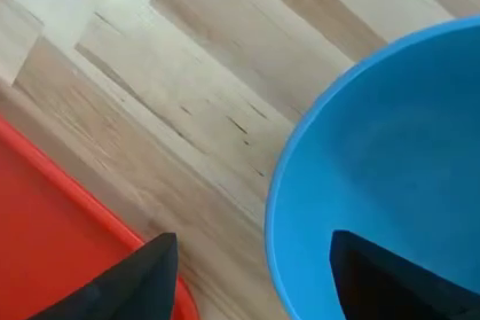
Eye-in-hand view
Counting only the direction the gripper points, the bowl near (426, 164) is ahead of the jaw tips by ninety-three millimetres.
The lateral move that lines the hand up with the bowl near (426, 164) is one hundred millimetres right.
